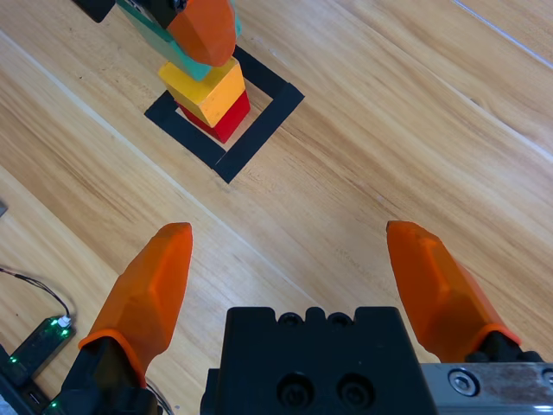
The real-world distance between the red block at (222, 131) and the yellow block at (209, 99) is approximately 5.6 centimeters.
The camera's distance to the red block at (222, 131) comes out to 27.6 centimeters.
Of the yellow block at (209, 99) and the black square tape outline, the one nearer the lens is the yellow block.
